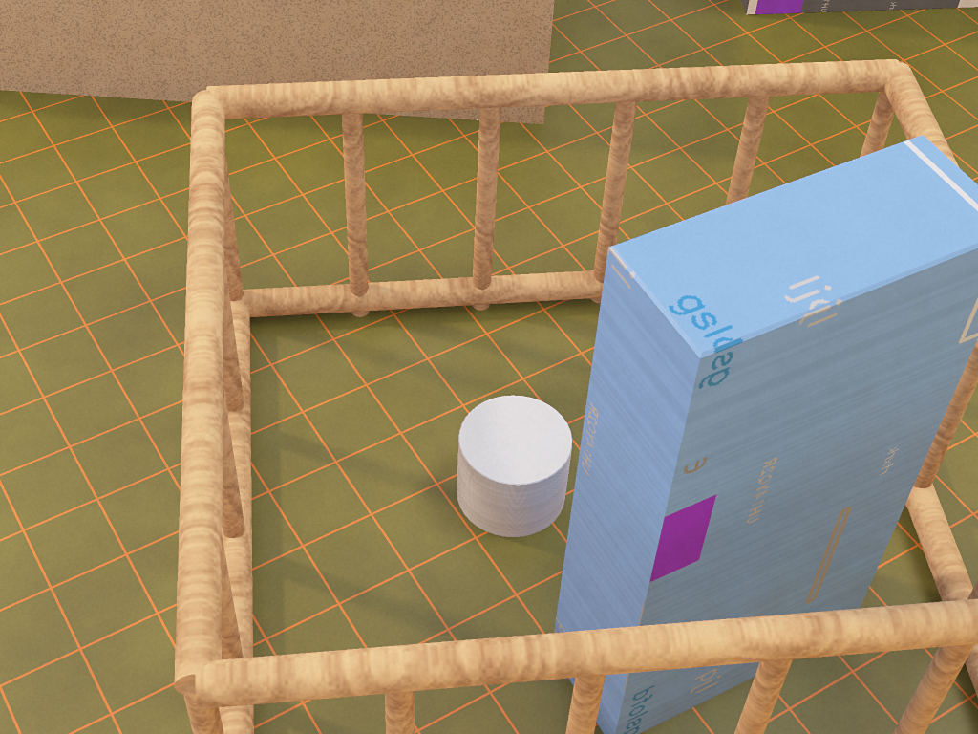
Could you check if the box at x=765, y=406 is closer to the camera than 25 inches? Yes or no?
yes
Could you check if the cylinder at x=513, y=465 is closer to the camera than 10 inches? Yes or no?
no
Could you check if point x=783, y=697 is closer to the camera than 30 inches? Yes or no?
yes
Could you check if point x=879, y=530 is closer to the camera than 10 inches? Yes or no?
no
